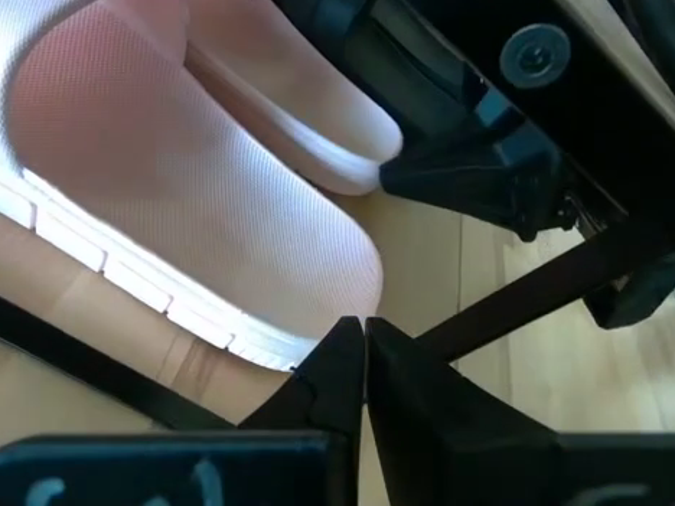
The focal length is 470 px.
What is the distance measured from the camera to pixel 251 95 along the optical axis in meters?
0.226

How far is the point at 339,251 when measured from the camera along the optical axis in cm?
19.9

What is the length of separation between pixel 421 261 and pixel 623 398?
0.670 feet

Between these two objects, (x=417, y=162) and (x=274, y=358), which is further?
(x=417, y=162)

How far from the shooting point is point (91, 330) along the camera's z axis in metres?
0.150

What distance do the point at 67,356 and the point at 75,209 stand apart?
46mm

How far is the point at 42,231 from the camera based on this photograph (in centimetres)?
15.3

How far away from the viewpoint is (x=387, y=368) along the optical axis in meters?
0.080

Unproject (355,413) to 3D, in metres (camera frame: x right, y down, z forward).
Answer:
(0.002, 0.022, 0.063)

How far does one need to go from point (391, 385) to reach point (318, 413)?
0.064 ft

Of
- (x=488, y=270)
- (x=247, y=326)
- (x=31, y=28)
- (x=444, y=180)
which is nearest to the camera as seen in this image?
(x=31, y=28)

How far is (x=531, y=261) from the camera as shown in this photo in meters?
0.385

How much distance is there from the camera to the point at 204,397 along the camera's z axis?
0.161m

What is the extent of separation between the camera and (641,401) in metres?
0.370

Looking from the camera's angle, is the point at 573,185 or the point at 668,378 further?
the point at 668,378

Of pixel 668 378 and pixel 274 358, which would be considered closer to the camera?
pixel 274 358

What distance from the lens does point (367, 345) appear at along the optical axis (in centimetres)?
9.1

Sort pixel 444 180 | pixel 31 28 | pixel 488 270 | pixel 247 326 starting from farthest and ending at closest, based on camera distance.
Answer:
pixel 488 270 > pixel 444 180 > pixel 247 326 > pixel 31 28

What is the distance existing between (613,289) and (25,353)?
0.693 ft

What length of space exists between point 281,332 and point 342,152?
116 mm

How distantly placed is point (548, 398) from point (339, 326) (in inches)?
9.69

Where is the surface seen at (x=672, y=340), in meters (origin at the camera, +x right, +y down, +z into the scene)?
(0.350, 0.092, 0.496)

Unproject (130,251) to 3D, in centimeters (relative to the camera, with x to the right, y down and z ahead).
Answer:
(-6.6, 0.0, 14.6)
